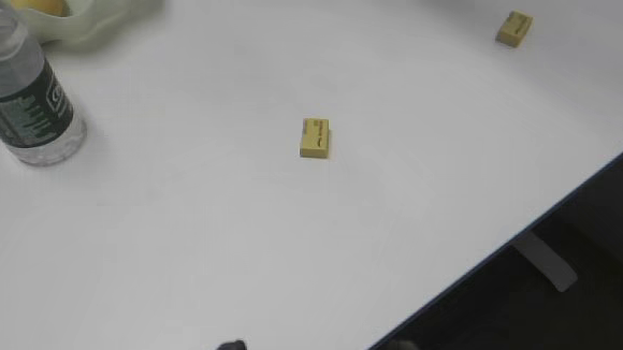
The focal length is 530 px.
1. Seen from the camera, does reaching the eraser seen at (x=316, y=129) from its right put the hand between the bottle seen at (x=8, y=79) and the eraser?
no
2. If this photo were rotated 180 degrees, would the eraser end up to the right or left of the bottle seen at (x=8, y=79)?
left
